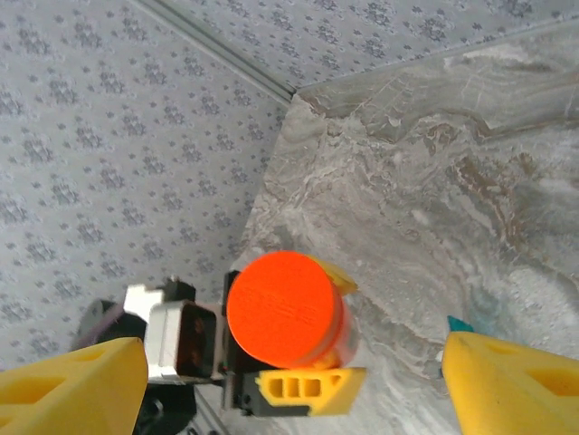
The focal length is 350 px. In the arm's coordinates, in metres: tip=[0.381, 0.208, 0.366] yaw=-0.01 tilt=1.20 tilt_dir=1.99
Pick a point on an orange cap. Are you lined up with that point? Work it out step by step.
Orange cap: pixel (284, 303)
Spot straight below the gripper: right of the image
Error right in the image ≈ -0.041 m
Error up in the image ≈ 0.032 m
Image right, in the arm's axes = (cos(yaw), sin(yaw)) = (cos(-0.01), sin(-0.01)) = (1.000, -0.010)
Image up, in the arm's axes = (-sin(yaw), cos(yaw)) = (0.010, 1.000)
Move = error right × image right + error up × image up = -0.041 × (1.000, -0.010) + 0.032 × (0.010, 1.000) = (-0.041, 0.032) m
Target = tip + move = (0.381, 0.208) + (-0.041, 0.032) = (0.340, 0.240) m
Distance to move = √((-0.041)² + 0.032²) = 0.052 m
Lined up (within 0.02 m)? 0.052 ≥ 0.02, so no
